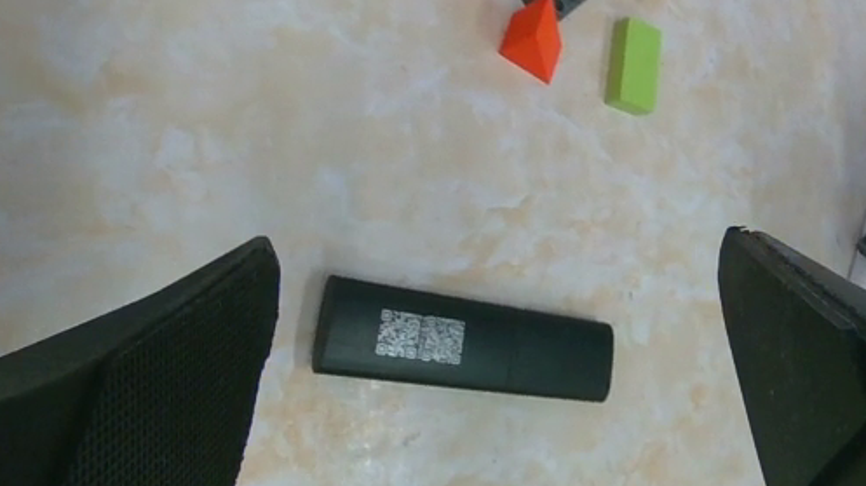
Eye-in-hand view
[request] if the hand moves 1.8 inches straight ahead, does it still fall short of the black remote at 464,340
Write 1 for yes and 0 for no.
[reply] 1
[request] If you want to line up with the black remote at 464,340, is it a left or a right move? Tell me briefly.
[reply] From the hand's current position, the black remote at 464,340 is to the left.
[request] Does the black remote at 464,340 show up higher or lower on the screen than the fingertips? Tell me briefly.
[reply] The black remote at 464,340 is lower in the picture.
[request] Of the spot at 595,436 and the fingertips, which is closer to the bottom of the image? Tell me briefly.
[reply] The spot at 595,436 is nearer the bottom of the image than the fingertips.
